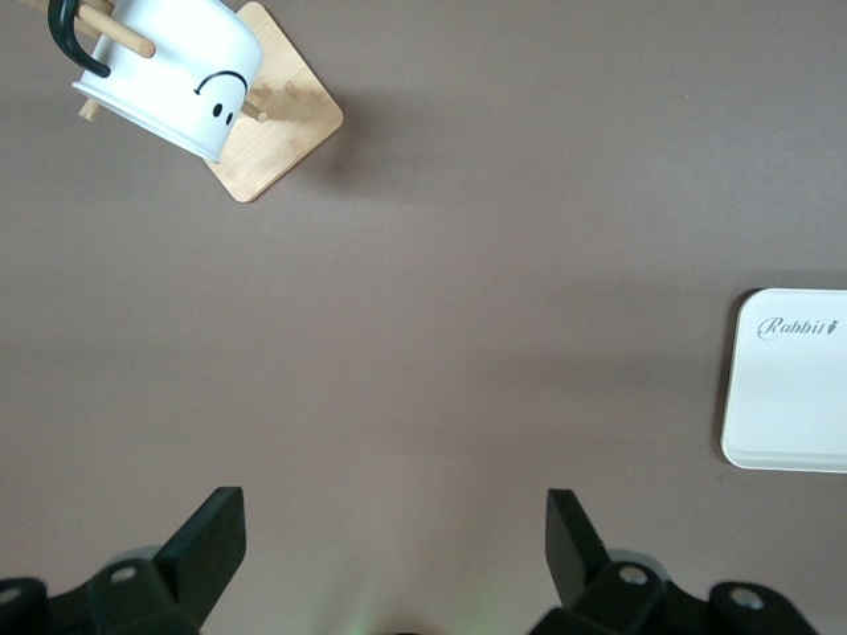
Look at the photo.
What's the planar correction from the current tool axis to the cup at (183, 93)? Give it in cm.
Left 14.2 cm, up 19.1 cm.
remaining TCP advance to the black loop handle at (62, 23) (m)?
About 0.132 m.
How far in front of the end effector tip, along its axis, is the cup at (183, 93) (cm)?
About 16.9 cm.
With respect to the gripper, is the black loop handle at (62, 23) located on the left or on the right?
Left.
